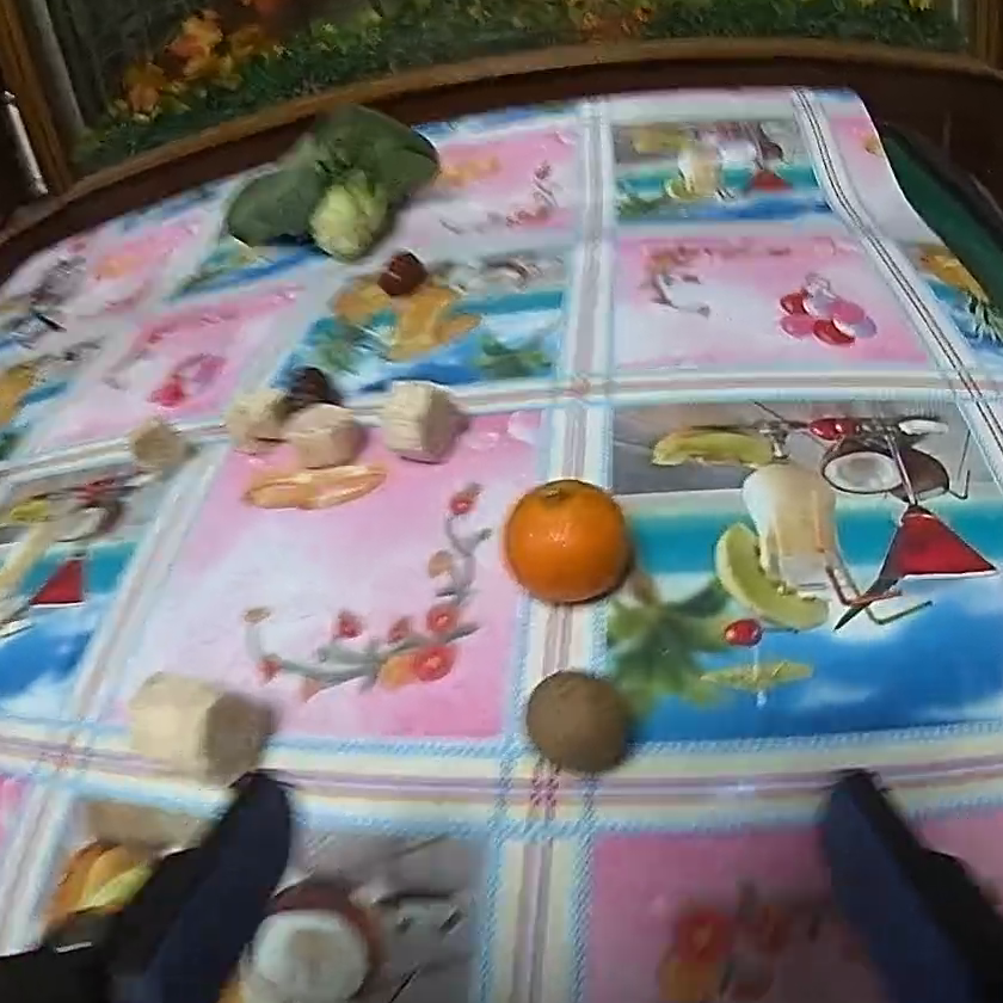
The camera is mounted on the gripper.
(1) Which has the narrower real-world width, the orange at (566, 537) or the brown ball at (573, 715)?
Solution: The brown ball
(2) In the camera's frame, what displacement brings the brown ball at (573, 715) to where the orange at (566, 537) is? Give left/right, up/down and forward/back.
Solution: Left 0.0 inches / up 1.4 inches / forward 1.1 inches
